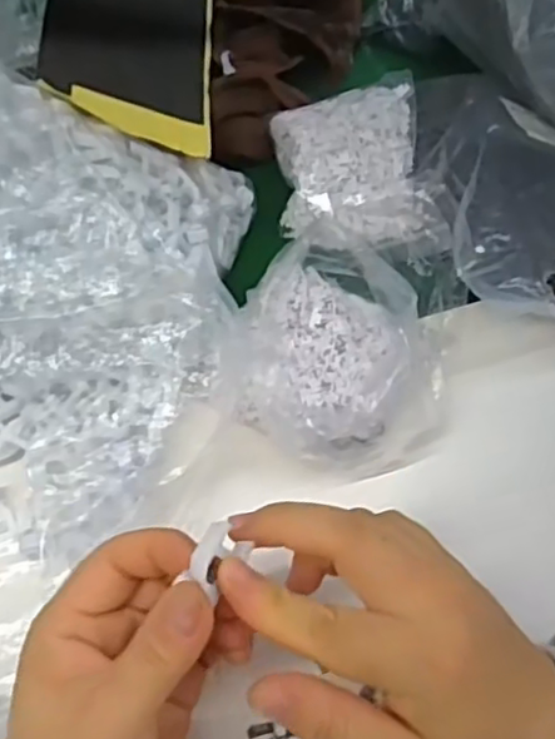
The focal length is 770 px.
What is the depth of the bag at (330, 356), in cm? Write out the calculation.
Edge pixels: (347, 243), (347, 476)
True size ~ 12.1 cm
Size in pixels = 476 - 243 = 233 px
Depth = focal length * true size / size in pixels = 770 * 12.1 / 233 = 40.0 cm
